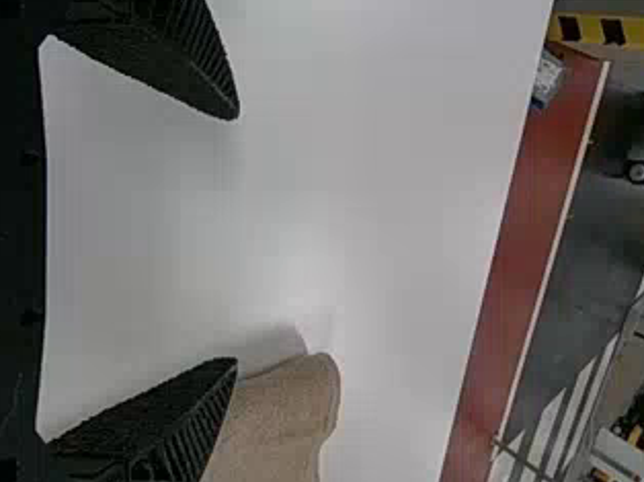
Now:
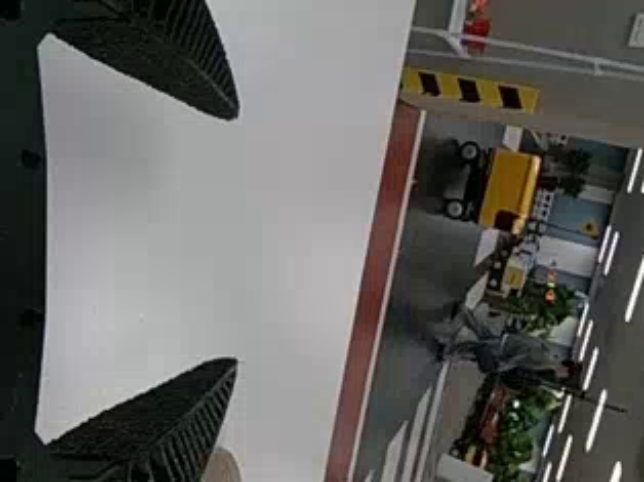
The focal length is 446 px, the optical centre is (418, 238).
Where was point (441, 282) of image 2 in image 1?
[616, 251]
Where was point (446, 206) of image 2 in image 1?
[628, 168]
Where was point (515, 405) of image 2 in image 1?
out of view
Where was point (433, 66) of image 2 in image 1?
[619, 10]
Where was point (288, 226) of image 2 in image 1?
[399, 218]
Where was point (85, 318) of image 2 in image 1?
[201, 307]
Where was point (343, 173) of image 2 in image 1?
[465, 159]
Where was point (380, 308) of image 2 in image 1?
[543, 274]
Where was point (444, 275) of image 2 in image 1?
[619, 244]
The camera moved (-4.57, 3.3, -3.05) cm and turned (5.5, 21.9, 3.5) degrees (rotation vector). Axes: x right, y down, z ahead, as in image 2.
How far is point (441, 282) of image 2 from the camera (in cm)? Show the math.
Same point in image 1: (616, 251)
Lens distortion: small
Corrected for the turn = (616, 251) rotated by (-5.5, -21.9, -3.5) degrees = (436, 285)
Disparity in x = 436 - 441 = -5 px, too small to triangulate
Depth ≈ 478.7 cm
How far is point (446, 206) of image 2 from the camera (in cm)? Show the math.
Same point in image 1: (628, 168)
Lens distortion: small
Corrected for the turn = (628, 168) rotated by (-5.5, -21.9, -3.5) degrees = (440, 210)
Disparity in x = 440 - 446 = -6 px, too small to triangulate
Depth ≈ 422.8 cm
